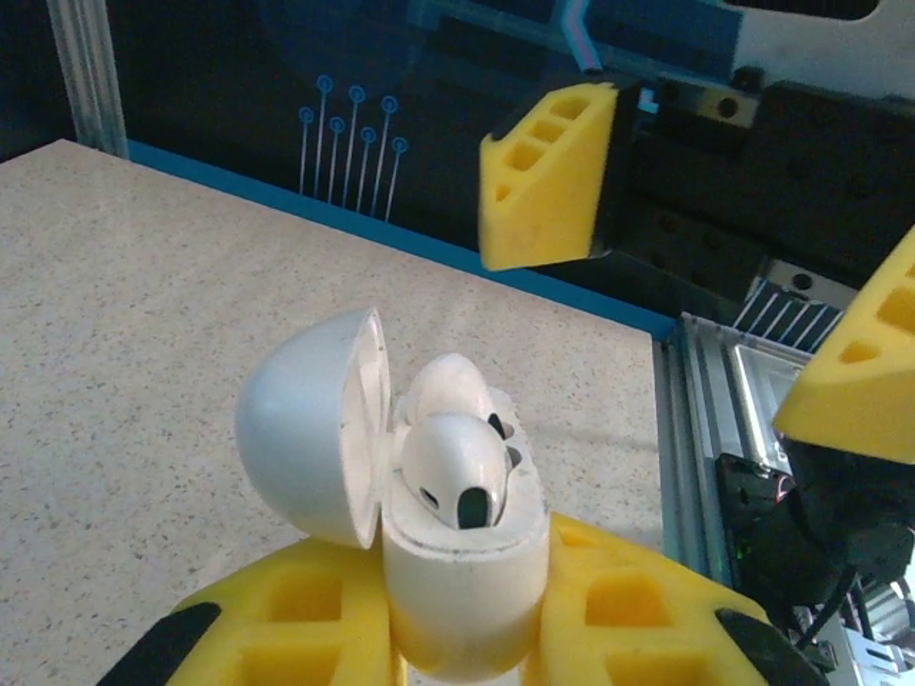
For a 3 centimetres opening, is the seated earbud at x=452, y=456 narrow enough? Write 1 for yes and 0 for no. 1
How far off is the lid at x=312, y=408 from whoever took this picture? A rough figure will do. 6 centimetres.
